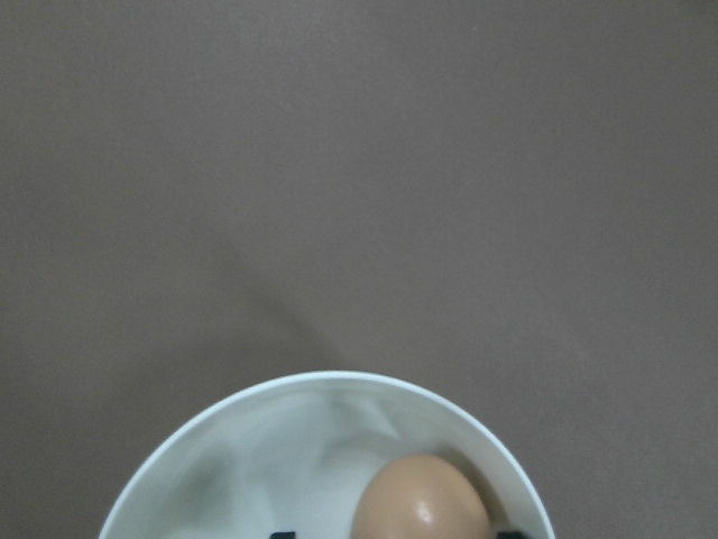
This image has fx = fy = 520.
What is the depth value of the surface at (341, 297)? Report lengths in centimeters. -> 17.1
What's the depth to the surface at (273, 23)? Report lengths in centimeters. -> 17.5
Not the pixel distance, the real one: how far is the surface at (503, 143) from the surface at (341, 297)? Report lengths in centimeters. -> 7.7
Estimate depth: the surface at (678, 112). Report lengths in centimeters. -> 18.9
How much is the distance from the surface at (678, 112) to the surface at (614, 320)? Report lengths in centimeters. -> 8.0
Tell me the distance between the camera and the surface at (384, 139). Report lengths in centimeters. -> 17.6
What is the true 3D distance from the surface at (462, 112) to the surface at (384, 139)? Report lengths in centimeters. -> 2.9
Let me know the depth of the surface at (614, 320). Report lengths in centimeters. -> 18.1
